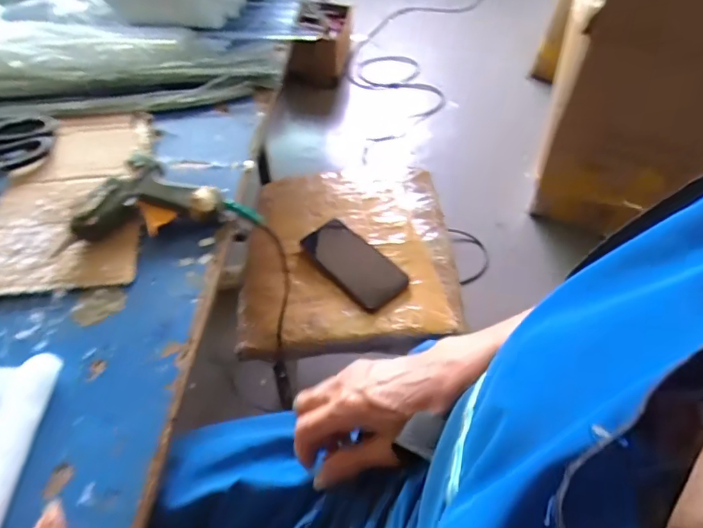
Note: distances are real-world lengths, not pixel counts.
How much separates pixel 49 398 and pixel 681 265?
409 millimetres

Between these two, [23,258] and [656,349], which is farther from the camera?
[23,258]

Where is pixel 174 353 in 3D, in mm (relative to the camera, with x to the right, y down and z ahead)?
(-144, 73, 410)

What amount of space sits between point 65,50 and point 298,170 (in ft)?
3.232

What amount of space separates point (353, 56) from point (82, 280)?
1764 millimetres

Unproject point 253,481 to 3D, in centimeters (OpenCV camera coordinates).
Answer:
(-7.2, 15.9, 37.0)

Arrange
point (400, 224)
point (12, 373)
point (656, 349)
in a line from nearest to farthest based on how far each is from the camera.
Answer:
1. point (656, 349)
2. point (12, 373)
3. point (400, 224)

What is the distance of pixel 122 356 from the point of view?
1.347ft

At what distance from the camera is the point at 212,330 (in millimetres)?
1219

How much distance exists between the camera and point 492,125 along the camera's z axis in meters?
1.690

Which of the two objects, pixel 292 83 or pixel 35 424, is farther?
pixel 292 83

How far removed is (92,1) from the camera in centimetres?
64.2

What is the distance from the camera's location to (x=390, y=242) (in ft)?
2.502

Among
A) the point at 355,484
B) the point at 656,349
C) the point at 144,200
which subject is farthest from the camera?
the point at 144,200

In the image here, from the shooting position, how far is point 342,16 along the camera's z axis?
199.2cm

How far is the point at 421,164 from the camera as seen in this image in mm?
1634

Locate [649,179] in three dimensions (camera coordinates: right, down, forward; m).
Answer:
(0.679, -0.192, 1.150)

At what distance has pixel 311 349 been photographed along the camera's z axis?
677 millimetres

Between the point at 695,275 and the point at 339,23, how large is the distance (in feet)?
6.580

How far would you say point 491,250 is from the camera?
1376 millimetres

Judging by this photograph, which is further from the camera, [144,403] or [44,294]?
[44,294]

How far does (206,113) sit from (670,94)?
914 mm

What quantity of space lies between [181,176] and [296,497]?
1.152 feet
